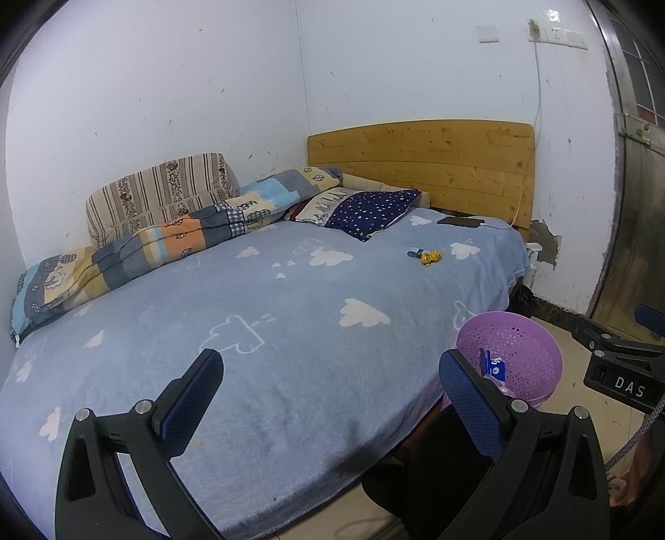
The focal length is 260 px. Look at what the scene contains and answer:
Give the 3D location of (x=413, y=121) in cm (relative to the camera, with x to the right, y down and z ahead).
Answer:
(36.6, -68.0, 93.4)

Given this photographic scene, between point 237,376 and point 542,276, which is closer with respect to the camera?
point 237,376

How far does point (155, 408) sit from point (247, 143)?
1.556m

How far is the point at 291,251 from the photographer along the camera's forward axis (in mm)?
818

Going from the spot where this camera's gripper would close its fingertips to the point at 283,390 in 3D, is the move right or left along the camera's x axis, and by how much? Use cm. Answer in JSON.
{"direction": "left", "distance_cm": 6.9}

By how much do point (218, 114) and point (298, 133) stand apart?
1.837 feet

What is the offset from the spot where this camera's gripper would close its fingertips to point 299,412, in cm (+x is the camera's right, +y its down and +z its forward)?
(-4.2, 15.1, 17.8)

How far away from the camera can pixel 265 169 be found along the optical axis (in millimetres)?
1442

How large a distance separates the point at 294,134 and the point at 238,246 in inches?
38.26

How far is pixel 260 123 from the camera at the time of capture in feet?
4.282

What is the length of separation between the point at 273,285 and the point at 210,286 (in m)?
0.202

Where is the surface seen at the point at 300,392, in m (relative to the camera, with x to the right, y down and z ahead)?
(-0.044, 0.167, 0.337)

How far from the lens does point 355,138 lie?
122.6 cm

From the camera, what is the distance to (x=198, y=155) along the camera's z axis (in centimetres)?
106.1

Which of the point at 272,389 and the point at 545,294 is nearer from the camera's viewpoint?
the point at 272,389

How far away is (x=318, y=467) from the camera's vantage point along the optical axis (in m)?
0.252

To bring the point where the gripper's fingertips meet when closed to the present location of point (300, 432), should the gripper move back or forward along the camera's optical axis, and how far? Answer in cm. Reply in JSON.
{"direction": "forward", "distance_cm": 15.4}

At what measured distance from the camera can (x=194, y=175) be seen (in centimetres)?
105.6

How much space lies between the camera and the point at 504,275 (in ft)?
1.883

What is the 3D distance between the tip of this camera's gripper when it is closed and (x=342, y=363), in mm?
269

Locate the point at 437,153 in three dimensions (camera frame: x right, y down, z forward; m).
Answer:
(0.448, -0.511, 0.912)

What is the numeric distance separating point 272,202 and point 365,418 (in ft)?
3.228

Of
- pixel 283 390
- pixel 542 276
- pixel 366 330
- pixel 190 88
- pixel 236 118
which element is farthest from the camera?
pixel 236 118

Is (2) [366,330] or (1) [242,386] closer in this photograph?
(1) [242,386]

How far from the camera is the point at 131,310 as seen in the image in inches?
22.90

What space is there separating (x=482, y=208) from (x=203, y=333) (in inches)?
39.79

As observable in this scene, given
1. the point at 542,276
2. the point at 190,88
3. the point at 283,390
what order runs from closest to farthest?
1. the point at 283,390
2. the point at 542,276
3. the point at 190,88
